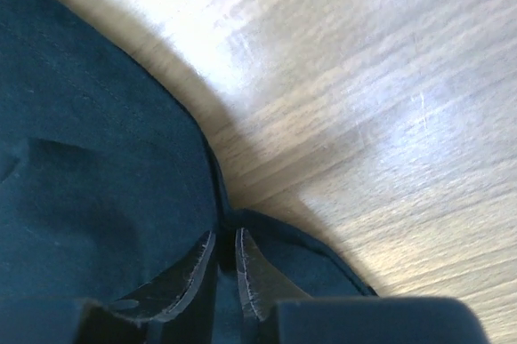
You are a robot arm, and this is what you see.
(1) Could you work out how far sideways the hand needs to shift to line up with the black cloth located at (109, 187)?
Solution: left 5.7 cm
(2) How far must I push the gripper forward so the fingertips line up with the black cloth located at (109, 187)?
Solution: approx. 2.9 cm
